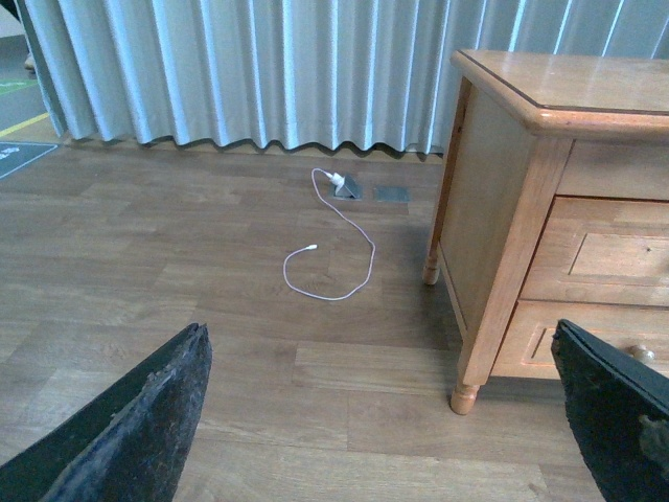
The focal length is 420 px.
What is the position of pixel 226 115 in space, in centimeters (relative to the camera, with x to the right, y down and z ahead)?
(-43.0, -56.4, 165.8)

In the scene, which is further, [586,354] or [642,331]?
[642,331]

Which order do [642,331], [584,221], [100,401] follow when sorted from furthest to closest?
[642,331] > [584,221] > [100,401]

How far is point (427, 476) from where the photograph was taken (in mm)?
616

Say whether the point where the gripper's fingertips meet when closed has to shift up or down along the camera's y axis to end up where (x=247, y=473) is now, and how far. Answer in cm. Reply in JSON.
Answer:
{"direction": "down", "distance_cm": 30.0}

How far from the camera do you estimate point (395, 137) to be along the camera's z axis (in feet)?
5.644

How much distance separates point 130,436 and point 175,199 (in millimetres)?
1398

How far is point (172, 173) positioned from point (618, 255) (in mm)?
1430

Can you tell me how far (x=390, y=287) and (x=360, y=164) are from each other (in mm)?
791

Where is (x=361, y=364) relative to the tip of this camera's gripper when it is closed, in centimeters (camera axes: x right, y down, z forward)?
(4.3, 18.4, 69.7)

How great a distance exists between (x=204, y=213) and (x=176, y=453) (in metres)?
1.258

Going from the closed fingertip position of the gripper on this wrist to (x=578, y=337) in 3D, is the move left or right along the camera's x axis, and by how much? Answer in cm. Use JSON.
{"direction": "right", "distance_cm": 4.5}

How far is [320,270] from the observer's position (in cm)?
105.1

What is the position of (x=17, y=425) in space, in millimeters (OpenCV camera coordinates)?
(-517, 274, 675)

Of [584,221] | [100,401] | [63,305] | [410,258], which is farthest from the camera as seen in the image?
[410,258]

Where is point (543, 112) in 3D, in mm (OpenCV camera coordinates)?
(200, -139, 397)

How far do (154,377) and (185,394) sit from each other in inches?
0.54

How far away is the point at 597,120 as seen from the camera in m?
0.394

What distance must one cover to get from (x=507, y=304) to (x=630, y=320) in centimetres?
16.9

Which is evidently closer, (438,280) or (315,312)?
(315,312)

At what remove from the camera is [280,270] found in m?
1.046

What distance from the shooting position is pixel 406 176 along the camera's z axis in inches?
62.02

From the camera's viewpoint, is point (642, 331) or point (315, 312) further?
point (315, 312)

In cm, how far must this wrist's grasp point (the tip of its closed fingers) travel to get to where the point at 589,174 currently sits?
43.8

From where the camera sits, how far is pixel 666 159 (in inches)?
16.78

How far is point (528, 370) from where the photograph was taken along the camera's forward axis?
0.614 metres

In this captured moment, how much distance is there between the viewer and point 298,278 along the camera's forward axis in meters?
1.024
